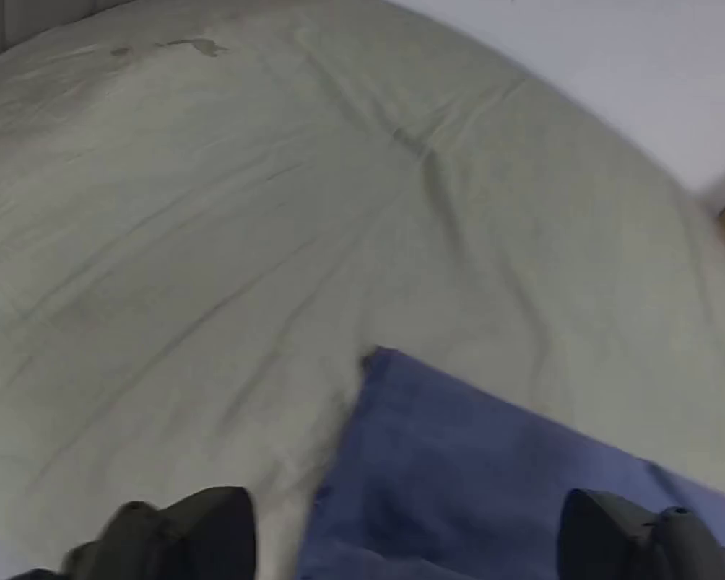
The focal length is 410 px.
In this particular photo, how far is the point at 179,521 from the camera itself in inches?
2.86

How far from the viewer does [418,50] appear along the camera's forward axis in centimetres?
66.6

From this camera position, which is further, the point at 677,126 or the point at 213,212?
the point at 677,126

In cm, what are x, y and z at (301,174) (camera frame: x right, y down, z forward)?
(-5.3, -9.7, 33.9)

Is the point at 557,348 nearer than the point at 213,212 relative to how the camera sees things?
No

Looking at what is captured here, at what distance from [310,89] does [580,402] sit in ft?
1.393

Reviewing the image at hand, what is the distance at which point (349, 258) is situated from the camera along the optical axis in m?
0.298

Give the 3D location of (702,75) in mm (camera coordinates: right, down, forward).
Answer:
(882, -601, 742)

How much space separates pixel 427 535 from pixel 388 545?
23mm

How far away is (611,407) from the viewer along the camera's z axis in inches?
11.80

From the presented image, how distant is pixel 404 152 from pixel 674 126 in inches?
39.27

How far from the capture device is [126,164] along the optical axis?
0.933 feet

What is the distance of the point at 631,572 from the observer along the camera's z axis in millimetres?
57

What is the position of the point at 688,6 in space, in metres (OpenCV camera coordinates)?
(0.783, -0.742, 0.640)

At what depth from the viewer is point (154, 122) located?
12.76 inches

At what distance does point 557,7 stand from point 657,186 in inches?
20.34

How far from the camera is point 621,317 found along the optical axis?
1.258ft

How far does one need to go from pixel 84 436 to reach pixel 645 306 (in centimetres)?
54.8

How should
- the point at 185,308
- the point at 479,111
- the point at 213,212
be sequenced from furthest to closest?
the point at 479,111 → the point at 213,212 → the point at 185,308

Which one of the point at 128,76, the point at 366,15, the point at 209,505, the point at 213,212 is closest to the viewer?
the point at 209,505

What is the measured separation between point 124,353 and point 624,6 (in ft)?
3.910

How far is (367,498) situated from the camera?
19.5cm

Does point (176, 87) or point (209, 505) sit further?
point (176, 87)
